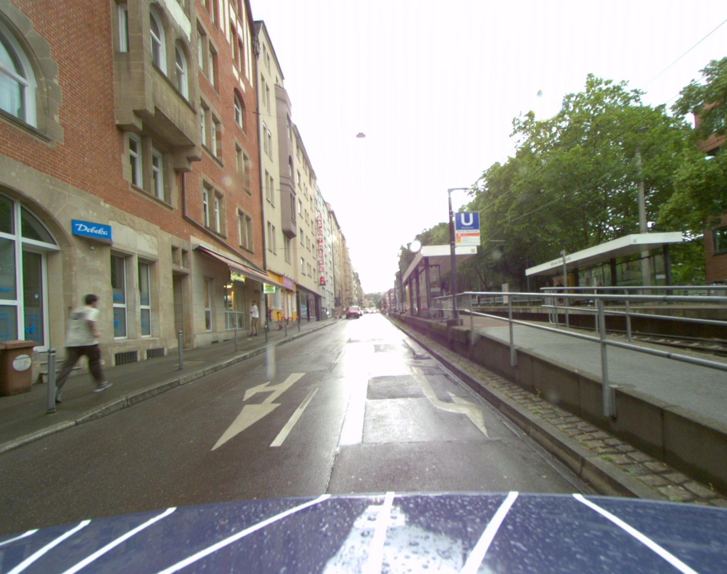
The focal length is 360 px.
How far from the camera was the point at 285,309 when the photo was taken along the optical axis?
27.5m

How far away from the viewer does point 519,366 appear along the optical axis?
5437 mm

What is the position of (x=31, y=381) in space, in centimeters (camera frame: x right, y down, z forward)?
(-618, 181, 726)

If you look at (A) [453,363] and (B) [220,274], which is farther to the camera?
(B) [220,274]

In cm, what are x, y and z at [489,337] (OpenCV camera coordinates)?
(295, 117, 816)

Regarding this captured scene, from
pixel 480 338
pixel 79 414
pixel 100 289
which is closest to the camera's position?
pixel 79 414

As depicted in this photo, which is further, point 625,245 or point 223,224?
point 223,224

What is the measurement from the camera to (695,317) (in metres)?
11.4

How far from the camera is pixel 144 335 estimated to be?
11565mm

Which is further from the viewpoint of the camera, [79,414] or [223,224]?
[223,224]

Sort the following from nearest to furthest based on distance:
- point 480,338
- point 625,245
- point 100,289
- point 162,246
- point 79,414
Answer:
point 79,414 → point 480,338 → point 100,289 → point 162,246 → point 625,245

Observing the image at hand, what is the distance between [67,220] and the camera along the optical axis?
28.8 ft

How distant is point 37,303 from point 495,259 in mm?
38235

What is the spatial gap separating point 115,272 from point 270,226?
1534cm

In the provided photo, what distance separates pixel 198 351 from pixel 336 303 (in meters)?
48.9

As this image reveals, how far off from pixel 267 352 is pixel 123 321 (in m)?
4.73

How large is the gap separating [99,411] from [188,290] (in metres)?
8.42

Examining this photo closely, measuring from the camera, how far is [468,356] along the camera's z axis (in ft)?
28.1

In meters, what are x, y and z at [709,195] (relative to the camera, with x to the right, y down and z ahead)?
(14.95, -3.94, 14.82)

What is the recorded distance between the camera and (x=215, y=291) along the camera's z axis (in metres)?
16.1

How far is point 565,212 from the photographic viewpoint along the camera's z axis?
2771 centimetres

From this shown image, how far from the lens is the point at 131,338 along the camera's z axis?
1064cm

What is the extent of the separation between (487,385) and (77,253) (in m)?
9.45
